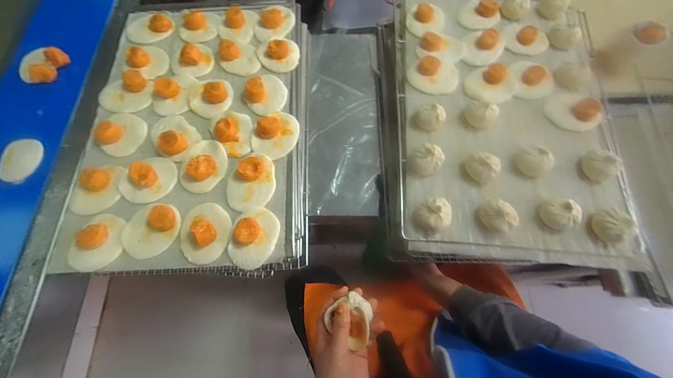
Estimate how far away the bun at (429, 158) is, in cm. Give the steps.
Endpoints: (408, 159), (445, 159)
Actual size ≈ 6.5 cm
Apparent size = 445 - 408 = 37 px
Focal length ≈ 300 px
Distance = focal length · actual size / apparent size = 300 · 6.5 / 37 = 52.7 cm
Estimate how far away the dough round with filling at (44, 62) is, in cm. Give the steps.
Endpoints: (20, 62), (70, 62)
Actual size ≈ 11.5 cm
Apparent size = 70 - 20 = 50 px
Distance = focal length · actual size / apparent size = 300 · 11.5 / 50 = 69.0 cm
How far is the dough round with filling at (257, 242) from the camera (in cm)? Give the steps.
Endpoints: (264, 207), (243, 269)
Actual size ≈ 10.7 cm
Apparent size = √((264 - 243)² + (269 - 207)²) = 65 px
Distance = focal length · actual size / apparent size = 300 · 10.7 / 65 = 49.4 cm
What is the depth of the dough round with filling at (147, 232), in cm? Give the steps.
Endpoints: (122, 232), (179, 231)
Actual size ≈ 9.6 cm
Apparent size = √((179 - 122)² + (232 - 231)²) = 57 px
Distance = focal length · actual size / apparent size = 300 · 9.6 / 57 = 50.5 cm
